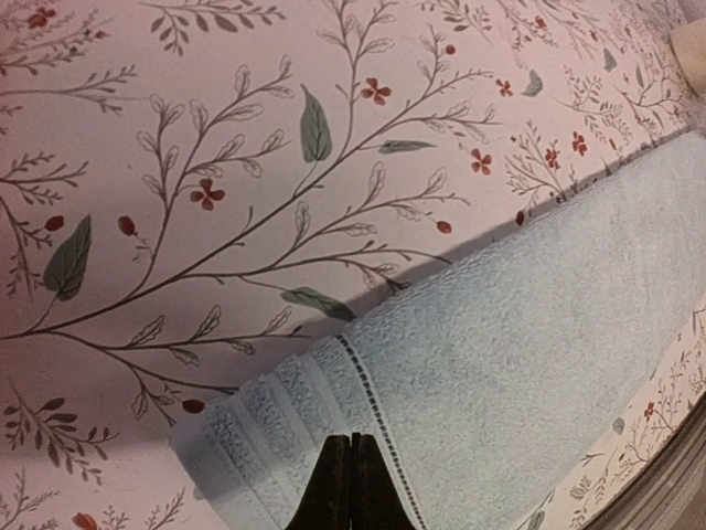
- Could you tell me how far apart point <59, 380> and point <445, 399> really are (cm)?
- 15.8 centimetres
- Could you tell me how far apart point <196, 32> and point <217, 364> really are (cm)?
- 13.8 centimetres
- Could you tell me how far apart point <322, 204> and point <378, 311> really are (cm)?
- 4.7 centimetres
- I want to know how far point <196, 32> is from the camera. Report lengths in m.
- 0.133 metres
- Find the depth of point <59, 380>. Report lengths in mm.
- 108 millimetres
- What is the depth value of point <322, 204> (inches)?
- 5.8 inches
